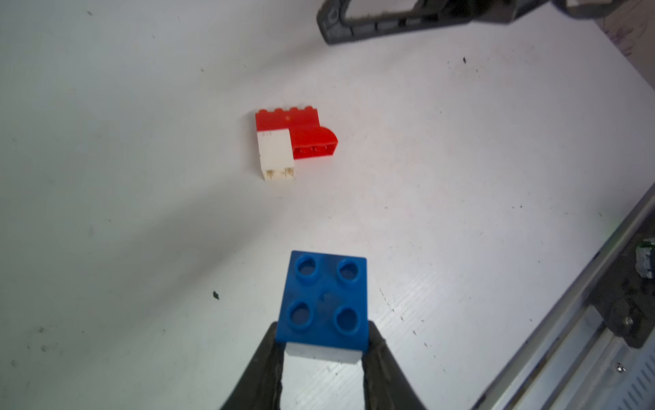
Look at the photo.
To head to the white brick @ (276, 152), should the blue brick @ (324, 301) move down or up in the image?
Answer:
up
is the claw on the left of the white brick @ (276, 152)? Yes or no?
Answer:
No.
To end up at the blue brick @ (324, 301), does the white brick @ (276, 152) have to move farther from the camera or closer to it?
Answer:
closer
